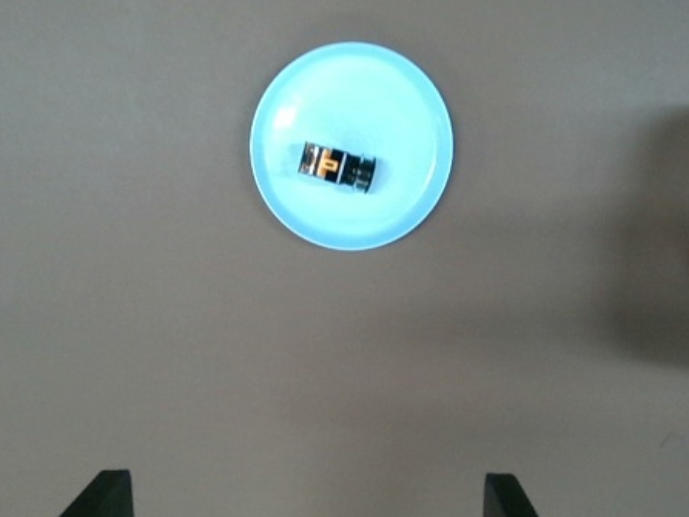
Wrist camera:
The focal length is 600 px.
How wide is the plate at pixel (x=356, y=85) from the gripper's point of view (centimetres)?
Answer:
Something like 18.7 centimetres.
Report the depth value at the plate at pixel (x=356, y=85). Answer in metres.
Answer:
Estimated at 0.544 metres.
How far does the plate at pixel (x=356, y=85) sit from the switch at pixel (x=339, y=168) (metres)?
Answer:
Best guess: 0.082 metres.
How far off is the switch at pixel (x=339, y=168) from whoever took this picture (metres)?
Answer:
It's about 0.528 metres away.
